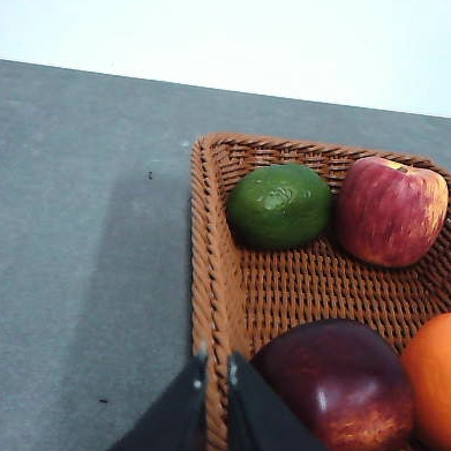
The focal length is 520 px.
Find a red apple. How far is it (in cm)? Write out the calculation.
Location: (390, 215)
Edges: (338, 201), (442, 227)
Apparent span = sqrt((442 - 338)^2 + (227 - 201)^2) = 107 px
True span ≈ 6.8 cm
Depth = focal length * true span / apparent span = 520 * 6.8 / 107 = 33.0 cm
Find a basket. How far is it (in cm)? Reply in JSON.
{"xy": [249, 293], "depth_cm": 32.4}
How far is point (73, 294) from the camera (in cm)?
31.8
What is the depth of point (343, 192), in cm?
35.9
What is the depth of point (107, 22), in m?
0.665
